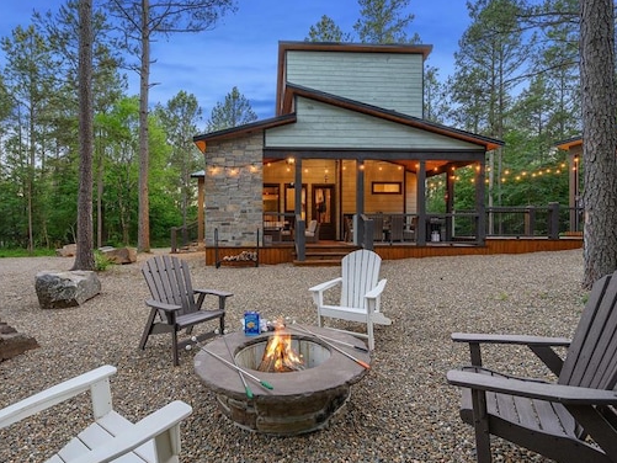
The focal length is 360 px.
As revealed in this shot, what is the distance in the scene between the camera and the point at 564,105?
20.8 m

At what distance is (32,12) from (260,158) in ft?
30.0

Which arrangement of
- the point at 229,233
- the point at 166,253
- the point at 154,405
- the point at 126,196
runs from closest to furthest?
the point at 154,405
the point at 229,233
the point at 166,253
the point at 126,196

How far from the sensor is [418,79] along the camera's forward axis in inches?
518

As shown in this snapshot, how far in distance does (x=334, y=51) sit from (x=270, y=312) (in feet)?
36.0

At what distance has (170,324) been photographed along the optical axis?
3.27m

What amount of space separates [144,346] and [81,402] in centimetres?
103

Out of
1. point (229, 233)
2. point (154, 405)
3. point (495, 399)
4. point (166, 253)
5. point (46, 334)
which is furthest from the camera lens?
point (166, 253)

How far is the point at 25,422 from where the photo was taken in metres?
2.31

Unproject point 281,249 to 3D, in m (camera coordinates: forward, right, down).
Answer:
(9.68, -0.76, 0.48)

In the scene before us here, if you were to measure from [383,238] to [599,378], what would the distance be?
29.0 ft

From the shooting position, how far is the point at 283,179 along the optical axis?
508 inches

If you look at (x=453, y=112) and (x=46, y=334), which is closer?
(x=46, y=334)

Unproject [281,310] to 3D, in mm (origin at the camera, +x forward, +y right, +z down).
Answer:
(5180, -406, 1153)

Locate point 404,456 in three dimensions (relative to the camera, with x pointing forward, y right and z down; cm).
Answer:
(203, 53, 125)

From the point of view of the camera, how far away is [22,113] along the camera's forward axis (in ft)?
51.0

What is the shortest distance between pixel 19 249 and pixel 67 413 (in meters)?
17.1

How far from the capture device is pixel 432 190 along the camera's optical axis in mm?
24183

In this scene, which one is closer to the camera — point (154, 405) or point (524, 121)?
point (154, 405)

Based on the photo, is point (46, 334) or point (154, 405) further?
point (46, 334)

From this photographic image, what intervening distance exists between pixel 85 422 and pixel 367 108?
9.72m

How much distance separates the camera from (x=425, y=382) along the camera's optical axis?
290 centimetres

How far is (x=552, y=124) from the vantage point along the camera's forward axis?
20.9 m
